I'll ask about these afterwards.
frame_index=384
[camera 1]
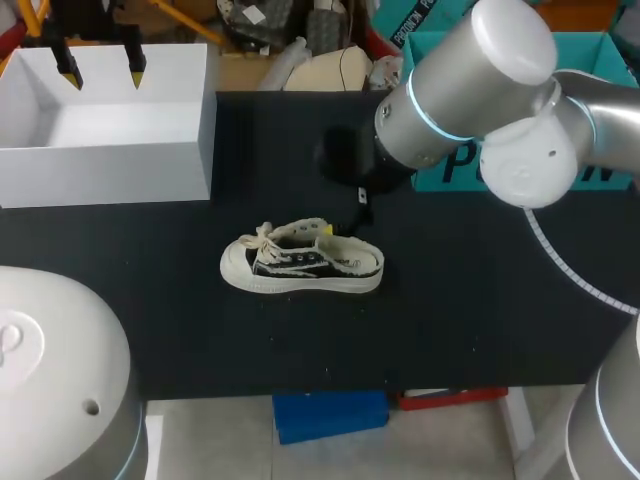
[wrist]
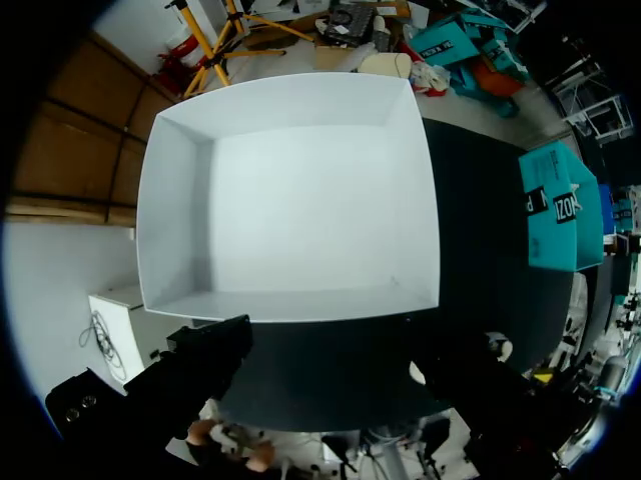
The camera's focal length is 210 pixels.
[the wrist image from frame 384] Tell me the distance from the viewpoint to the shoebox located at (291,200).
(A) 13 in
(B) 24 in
A

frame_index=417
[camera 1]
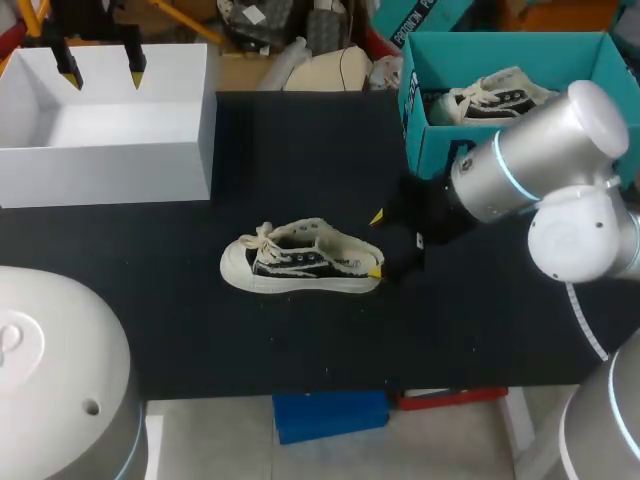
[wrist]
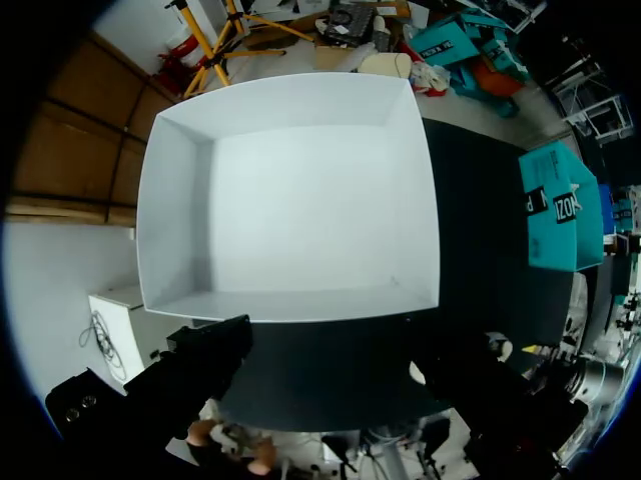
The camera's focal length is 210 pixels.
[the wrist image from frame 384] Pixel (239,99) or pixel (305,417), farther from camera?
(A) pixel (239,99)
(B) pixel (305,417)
B

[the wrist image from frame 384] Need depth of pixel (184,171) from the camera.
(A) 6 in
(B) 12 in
B

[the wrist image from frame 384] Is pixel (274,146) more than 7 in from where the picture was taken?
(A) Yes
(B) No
A

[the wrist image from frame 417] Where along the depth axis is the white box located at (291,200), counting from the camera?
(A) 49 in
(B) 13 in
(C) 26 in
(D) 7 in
B

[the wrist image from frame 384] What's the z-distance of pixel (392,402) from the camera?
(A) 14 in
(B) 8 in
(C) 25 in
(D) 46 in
A

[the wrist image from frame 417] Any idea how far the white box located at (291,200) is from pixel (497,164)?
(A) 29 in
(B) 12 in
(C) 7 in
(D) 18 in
D

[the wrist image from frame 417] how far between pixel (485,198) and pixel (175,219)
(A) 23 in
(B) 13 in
A

